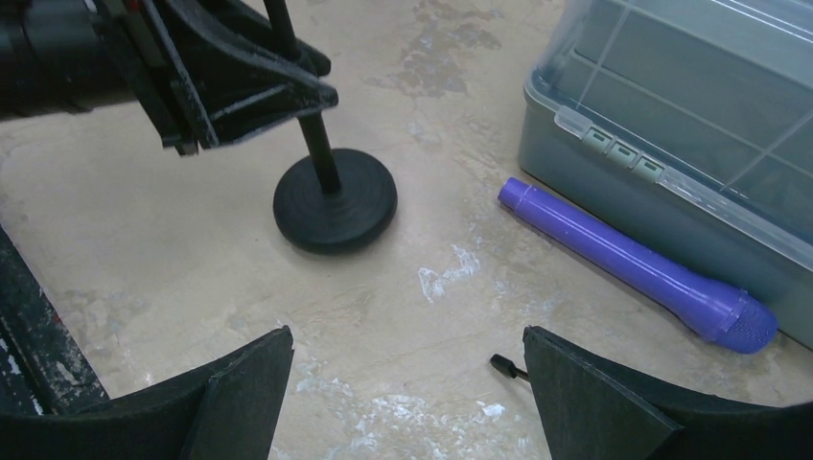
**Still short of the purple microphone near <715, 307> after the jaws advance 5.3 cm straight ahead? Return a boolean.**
true

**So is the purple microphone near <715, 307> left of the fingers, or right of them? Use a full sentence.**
The side of the gripper that the purple microphone near <715, 307> is on is the right.

